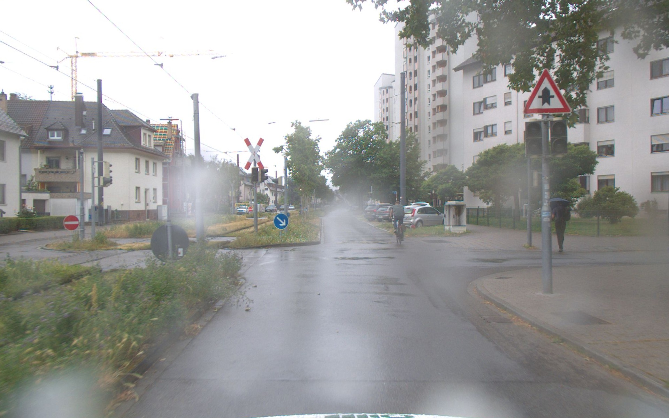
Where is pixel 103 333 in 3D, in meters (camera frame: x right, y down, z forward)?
(-2.07, 1.07, 4.92)

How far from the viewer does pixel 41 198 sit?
43.9 meters

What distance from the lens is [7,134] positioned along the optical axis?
38.3 m

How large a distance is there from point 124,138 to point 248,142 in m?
35.7

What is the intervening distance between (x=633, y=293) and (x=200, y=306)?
701 centimetres

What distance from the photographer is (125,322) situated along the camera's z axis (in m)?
5.54

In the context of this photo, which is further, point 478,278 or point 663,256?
point 663,256

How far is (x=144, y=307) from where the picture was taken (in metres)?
5.54

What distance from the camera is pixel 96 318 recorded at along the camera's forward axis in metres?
5.59

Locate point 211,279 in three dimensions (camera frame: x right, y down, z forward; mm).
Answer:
(-2019, 1114, 8851)

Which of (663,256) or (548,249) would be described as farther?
(548,249)

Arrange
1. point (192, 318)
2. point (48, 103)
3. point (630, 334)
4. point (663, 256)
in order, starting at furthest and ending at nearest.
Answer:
point (48, 103)
point (663, 256)
point (192, 318)
point (630, 334)

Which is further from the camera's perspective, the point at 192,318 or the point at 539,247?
the point at 539,247

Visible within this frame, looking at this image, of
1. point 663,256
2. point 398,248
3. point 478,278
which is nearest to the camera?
point 478,278

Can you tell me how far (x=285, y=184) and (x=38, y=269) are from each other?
11884 millimetres

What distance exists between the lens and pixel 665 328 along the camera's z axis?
683cm

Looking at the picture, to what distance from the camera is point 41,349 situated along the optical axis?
14.2ft

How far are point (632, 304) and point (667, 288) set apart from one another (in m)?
1.84

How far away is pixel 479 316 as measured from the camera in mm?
8194

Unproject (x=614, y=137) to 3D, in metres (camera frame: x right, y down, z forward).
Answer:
(22.66, -5.35, 46.47)

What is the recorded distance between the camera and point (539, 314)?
26.1 ft

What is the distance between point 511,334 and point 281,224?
15524 millimetres

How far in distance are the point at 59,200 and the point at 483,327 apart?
45.7m
